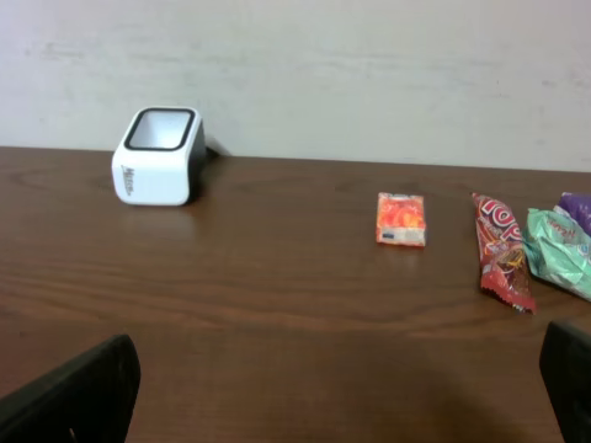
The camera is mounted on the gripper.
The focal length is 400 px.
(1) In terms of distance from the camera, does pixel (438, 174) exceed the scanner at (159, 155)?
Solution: Yes
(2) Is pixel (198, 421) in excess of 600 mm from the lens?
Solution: No
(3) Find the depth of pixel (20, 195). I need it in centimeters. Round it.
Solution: About 52 cm from the camera.
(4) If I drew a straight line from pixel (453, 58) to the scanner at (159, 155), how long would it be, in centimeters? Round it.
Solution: Somewhere around 39 cm.
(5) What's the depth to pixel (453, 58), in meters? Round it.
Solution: It's 0.51 m away.
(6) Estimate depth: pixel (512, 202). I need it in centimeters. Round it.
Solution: 50 cm.
